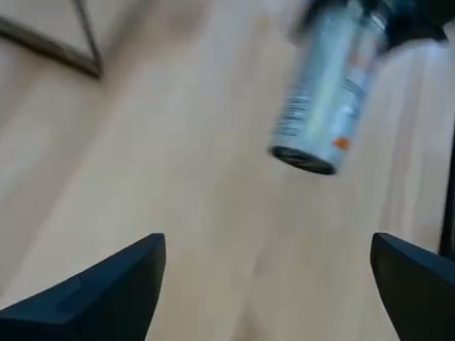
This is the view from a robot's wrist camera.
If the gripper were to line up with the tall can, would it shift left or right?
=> Right
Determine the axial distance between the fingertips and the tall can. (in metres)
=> 0.16 m
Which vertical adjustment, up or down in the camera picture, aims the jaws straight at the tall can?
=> Up
